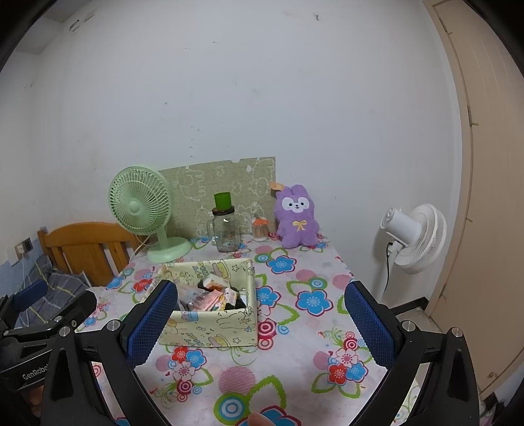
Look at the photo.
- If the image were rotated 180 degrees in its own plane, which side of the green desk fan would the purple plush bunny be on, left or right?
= left
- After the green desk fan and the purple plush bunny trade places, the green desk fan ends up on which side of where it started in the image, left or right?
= right
